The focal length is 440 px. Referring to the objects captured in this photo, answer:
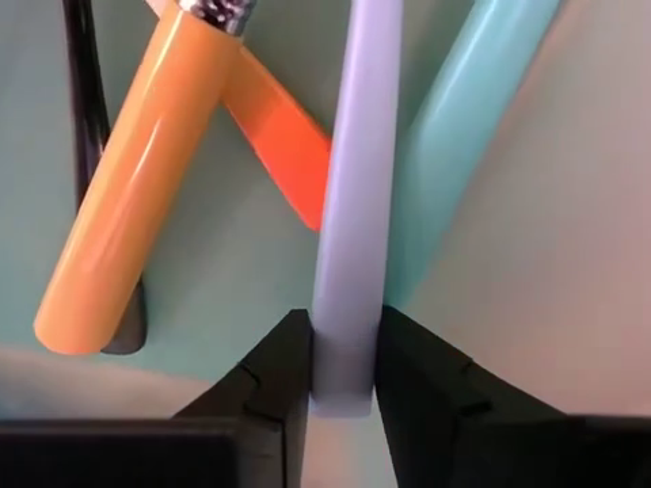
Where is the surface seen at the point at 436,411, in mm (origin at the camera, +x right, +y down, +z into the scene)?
(16, 25, 65)

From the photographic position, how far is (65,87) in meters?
0.085

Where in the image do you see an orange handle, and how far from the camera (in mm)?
[140,204], 84 mm

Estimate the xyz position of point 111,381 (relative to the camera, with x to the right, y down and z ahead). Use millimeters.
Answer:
(-71, 46, 141)

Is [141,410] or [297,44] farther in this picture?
[141,410]

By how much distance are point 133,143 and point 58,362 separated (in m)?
0.093

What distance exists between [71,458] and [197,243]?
0.078 m

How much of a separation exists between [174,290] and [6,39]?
0.222ft

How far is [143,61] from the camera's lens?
7.7cm

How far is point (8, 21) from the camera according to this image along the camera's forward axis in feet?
0.254

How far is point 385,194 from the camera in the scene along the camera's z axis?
88 millimetres

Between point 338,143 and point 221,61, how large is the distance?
0.086ft

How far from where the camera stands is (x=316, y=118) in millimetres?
93

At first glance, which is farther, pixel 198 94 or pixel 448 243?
pixel 448 243

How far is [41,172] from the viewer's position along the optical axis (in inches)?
3.77

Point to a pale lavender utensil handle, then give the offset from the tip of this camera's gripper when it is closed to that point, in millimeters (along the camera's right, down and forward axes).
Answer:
[354, 161], offset (2, -36, -24)

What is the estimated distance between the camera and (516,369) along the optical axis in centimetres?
14.6

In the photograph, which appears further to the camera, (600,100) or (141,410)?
(141,410)

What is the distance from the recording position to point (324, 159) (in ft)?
0.309
